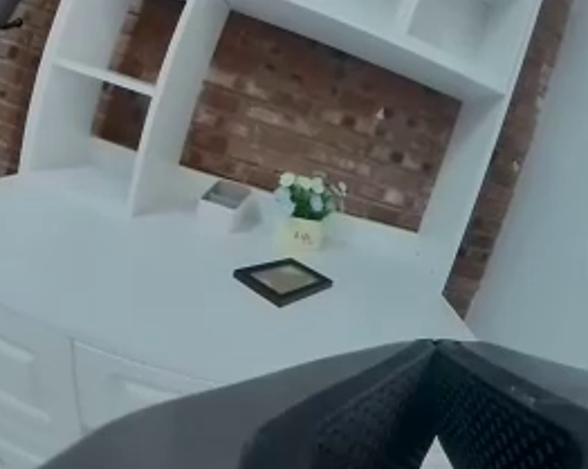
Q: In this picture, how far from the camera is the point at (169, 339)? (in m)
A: approx. 0.438 metres
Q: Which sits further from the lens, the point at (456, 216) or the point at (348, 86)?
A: the point at (348, 86)
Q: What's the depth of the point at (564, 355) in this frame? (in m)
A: approx. 0.656 metres
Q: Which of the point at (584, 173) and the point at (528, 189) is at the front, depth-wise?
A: the point at (584, 173)
